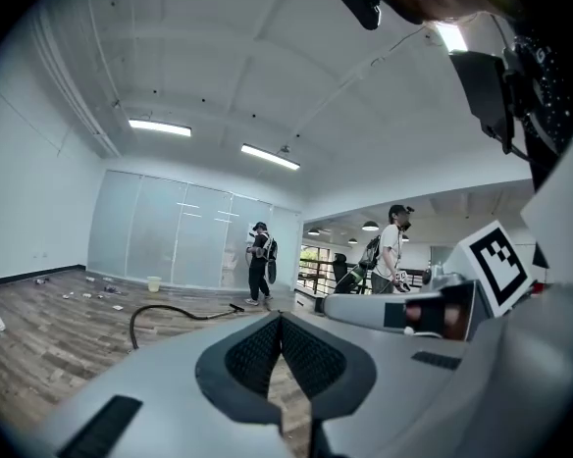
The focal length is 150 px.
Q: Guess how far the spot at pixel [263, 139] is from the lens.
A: The camera sees the spot at pixel [263, 139] at a depth of 3.215 meters.
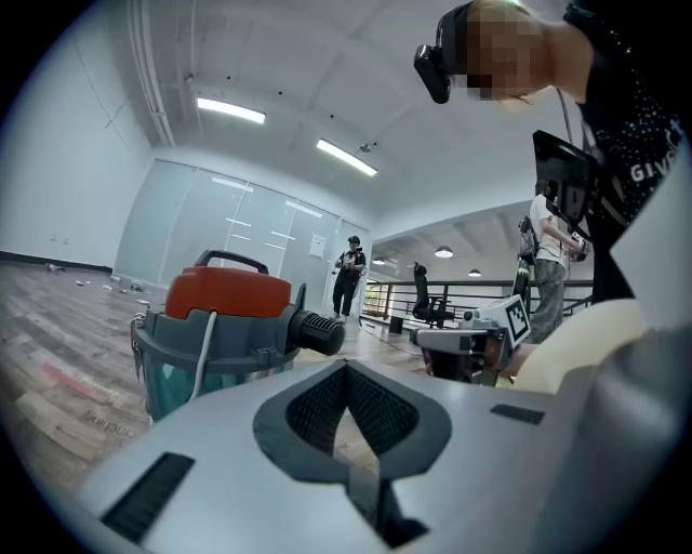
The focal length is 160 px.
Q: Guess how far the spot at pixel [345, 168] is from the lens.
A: The camera sees the spot at pixel [345, 168] at a depth of 3.573 meters.
